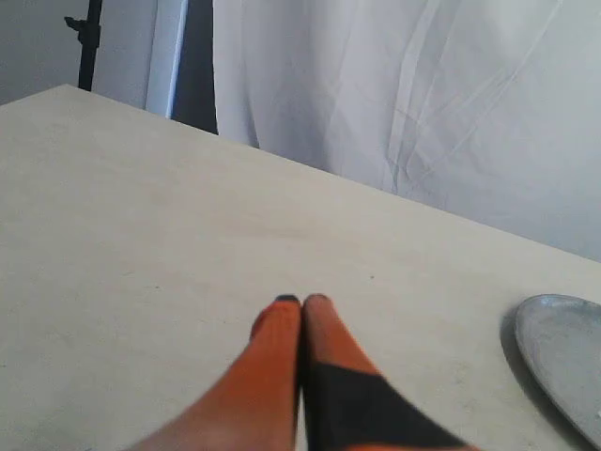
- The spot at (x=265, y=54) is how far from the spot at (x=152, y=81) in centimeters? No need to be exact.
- Roughly 34 cm in a straight line.
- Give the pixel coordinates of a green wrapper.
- I don't see any green wrapper in this image.
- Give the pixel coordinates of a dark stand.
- (x=89, y=42)
